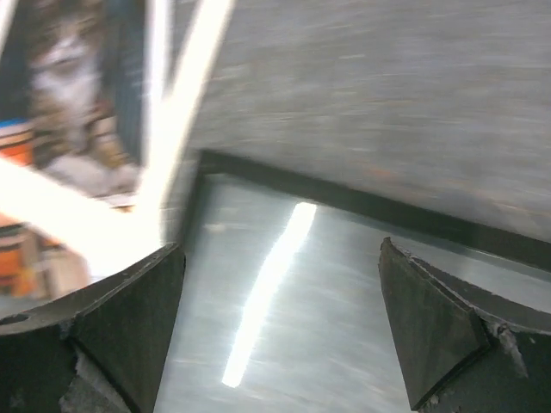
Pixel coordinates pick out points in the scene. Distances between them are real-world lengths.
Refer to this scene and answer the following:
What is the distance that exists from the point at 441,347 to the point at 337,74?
8.77 inches

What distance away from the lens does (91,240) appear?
0.341 meters

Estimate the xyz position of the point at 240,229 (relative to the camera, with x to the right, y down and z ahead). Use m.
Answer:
(-0.026, 0.018, 0.286)

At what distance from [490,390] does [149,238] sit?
0.290 metres

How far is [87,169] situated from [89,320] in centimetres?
31.1

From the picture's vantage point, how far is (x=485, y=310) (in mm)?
77

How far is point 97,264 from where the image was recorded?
336 mm

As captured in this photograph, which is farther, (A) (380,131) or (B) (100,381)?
(A) (380,131)

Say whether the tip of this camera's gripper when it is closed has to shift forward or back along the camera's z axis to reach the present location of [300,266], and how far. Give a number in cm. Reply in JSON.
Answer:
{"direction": "forward", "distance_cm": 11.6}

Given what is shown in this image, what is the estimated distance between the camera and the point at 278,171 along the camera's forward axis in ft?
0.904

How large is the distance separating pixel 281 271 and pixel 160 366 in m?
0.156

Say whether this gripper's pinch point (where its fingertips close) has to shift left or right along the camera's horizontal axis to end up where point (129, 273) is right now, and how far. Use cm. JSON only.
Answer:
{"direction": "left", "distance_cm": 4.4}

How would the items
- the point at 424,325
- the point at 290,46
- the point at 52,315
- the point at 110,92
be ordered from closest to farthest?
the point at 52,315, the point at 424,325, the point at 290,46, the point at 110,92

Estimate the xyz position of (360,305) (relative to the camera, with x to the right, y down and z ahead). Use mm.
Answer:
(57, 67, 248)

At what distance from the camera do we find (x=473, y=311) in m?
0.077

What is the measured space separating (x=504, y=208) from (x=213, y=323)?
0.218 meters

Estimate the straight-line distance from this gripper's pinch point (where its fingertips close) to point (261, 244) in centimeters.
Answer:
13.0

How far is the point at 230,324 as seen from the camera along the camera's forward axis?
0.928 ft

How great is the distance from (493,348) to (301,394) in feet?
0.722

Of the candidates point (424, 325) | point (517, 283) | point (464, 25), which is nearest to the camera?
point (424, 325)

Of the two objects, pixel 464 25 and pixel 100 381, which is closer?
pixel 100 381

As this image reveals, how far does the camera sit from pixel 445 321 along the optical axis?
8.6 centimetres

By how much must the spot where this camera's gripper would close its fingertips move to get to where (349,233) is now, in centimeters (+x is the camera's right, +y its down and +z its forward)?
(4.8, 0.1, 10.6)

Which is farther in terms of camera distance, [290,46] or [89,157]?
[89,157]

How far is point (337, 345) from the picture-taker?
251 mm

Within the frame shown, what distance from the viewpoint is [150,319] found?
0.110 m

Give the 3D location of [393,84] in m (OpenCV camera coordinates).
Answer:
(0.081, -0.084, 0.253)
